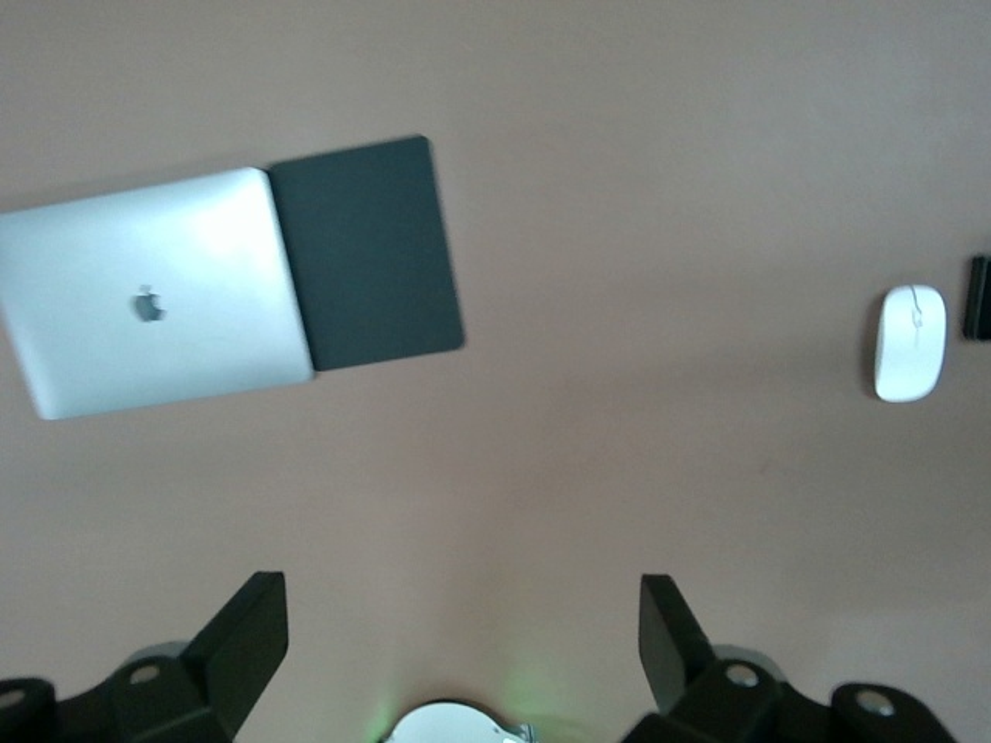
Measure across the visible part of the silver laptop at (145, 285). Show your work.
Physical size ≈ 21.1 cm
Edges: (128, 192), (168, 402)
Size in pixels = sqrt((168 - 128)^2 + (402 - 192)^2) = 214 px
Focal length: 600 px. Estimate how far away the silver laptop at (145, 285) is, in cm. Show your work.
Depth = focal length * physical size / size in pixels = 600 * 21.1 / 214 = 59.2 cm
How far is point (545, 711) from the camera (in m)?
0.71
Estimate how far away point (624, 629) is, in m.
0.68
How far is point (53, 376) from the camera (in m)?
0.62
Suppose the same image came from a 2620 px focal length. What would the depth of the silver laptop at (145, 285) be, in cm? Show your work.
Depth = focal length * physical size / size in pixels = 2620 * 21.1 / 214 = 258.3 cm
